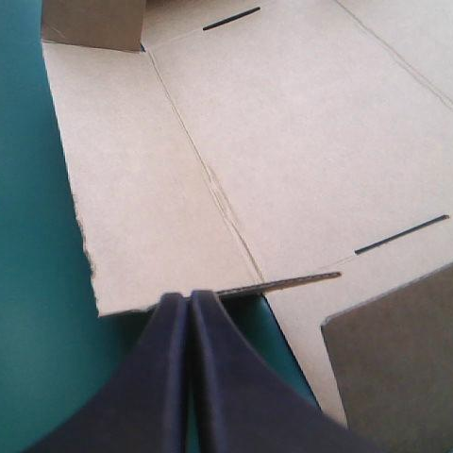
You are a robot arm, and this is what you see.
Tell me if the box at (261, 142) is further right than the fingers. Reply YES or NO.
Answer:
YES
